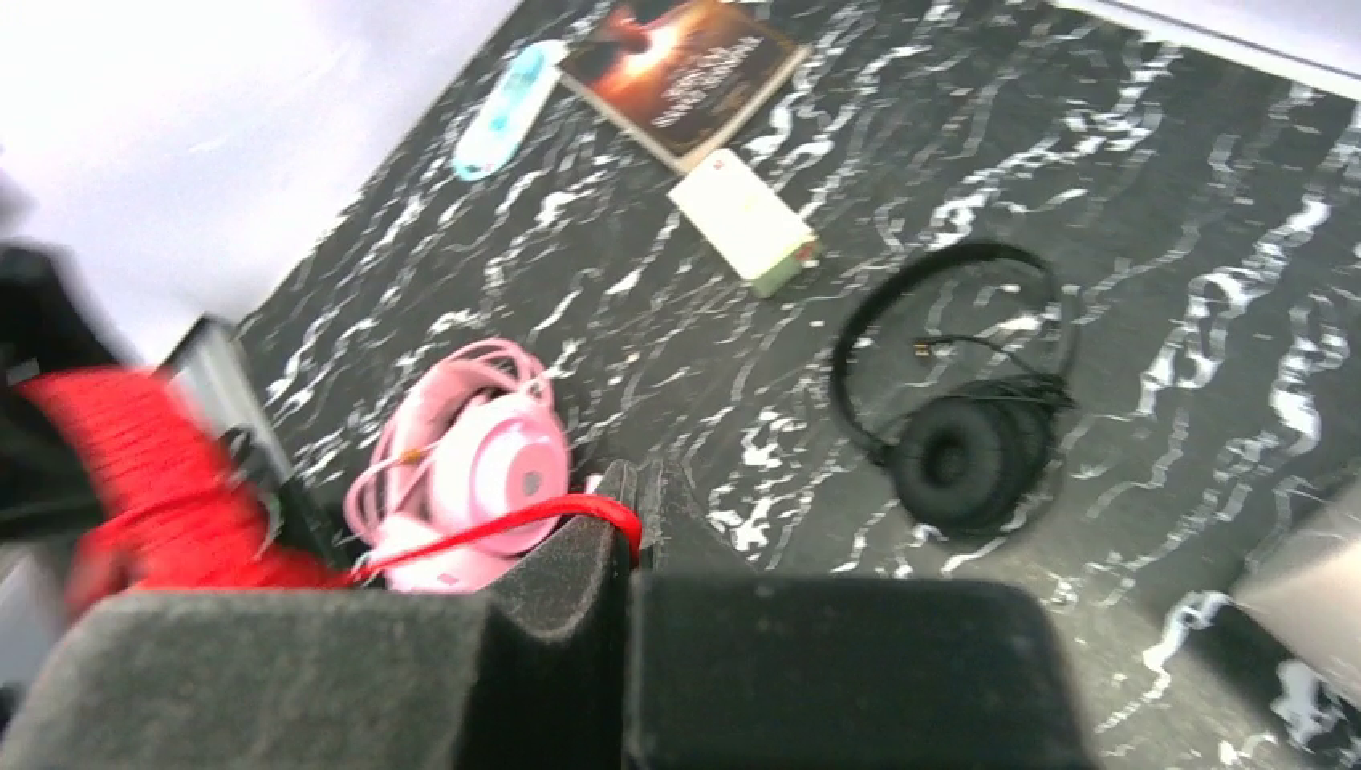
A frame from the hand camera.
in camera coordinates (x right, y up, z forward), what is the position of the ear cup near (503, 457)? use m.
(-0.118, -0.043, 0.459)
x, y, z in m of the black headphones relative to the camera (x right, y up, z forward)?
(0.145, -0.034, 0.354)
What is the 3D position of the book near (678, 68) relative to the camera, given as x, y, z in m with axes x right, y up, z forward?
(-0.003, 0.287, 0.615)
